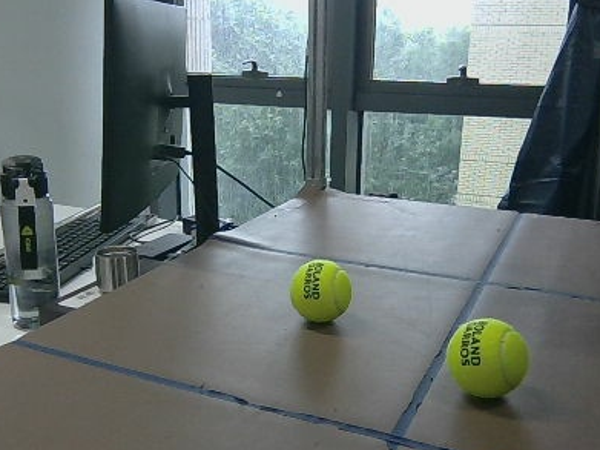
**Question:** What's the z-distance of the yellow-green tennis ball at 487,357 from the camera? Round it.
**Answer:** 60cm.

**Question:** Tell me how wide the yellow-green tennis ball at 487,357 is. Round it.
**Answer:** 7cm.

